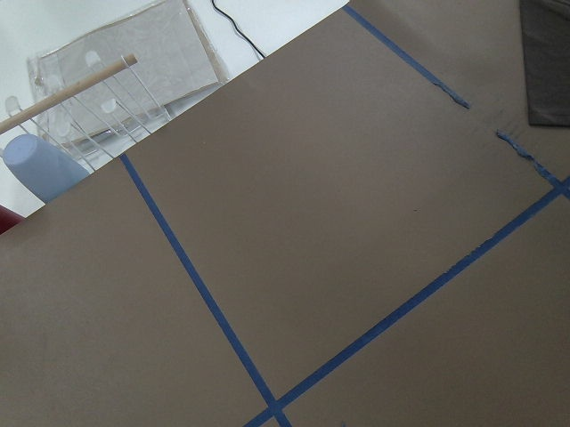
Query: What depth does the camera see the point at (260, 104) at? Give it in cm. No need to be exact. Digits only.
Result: 59
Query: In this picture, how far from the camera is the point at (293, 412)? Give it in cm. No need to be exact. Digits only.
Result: 43
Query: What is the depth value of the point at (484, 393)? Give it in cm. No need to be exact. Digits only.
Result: 41
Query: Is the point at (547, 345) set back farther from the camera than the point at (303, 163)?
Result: No.
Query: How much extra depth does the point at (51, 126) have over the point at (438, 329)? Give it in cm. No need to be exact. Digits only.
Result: 27
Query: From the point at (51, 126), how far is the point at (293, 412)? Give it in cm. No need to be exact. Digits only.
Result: 61
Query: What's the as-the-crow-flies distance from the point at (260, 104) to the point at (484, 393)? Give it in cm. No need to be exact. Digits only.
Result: 44
